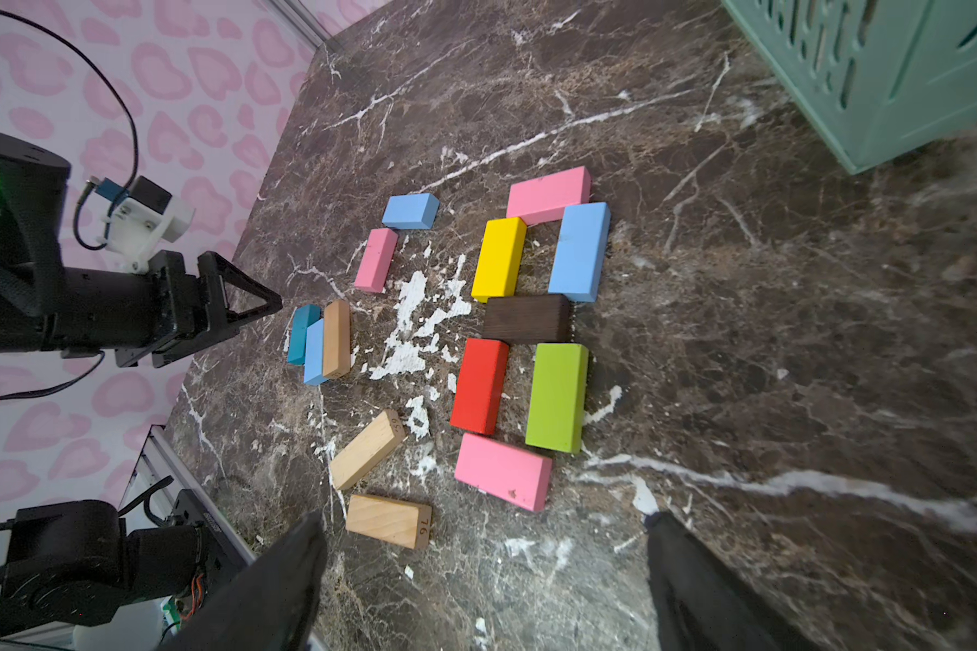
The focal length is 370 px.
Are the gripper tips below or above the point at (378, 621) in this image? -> Above.
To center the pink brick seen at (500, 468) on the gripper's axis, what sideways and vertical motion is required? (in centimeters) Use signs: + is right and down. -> 0.9, 8.9
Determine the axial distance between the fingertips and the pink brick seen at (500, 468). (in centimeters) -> 10.5
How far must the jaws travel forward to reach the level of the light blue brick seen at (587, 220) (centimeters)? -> 18.6
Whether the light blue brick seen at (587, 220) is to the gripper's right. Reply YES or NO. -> YES.
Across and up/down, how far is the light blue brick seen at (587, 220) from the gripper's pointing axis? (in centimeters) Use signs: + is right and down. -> 6.7, -3.8
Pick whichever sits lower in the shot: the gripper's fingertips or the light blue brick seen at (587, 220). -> The gripper's fingertips.
